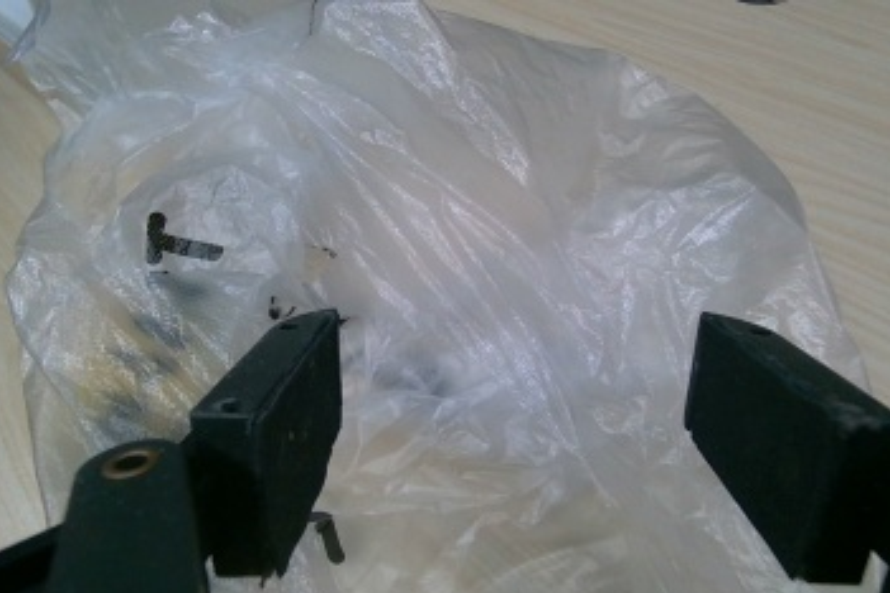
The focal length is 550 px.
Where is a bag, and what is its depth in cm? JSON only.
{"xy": [432, 191], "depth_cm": 20.4}
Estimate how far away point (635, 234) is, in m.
0.197
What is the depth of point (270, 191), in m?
0.199
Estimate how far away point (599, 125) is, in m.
0.229
